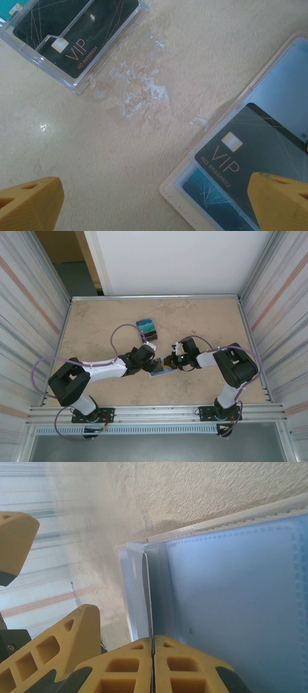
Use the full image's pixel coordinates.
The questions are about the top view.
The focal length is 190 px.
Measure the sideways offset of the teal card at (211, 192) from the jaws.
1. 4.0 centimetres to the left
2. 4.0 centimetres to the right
2
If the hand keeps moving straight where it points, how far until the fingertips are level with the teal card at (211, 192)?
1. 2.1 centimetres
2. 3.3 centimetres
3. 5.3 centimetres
1
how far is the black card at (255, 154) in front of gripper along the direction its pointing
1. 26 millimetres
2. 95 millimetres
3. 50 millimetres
1
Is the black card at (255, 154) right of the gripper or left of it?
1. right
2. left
1
